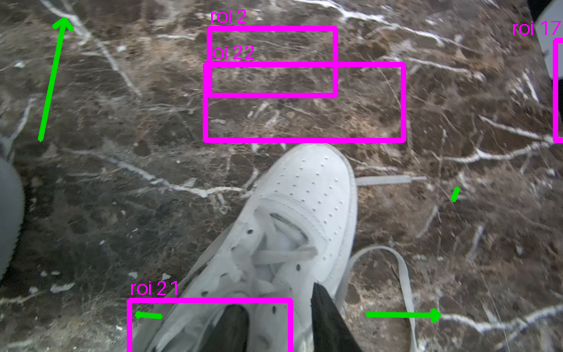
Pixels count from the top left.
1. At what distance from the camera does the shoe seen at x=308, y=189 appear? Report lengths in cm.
15.1
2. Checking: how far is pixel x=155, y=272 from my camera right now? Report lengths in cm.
17.9
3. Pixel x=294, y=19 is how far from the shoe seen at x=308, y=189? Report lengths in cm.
22.3
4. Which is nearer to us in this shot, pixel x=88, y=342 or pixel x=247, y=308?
pixel x=247, y=308
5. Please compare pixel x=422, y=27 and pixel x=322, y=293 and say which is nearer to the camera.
pixel x=322, y=293
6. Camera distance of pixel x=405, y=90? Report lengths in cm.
25.2
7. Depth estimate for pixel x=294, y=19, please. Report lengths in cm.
25.9
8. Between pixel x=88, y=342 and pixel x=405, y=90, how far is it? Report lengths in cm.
40.0
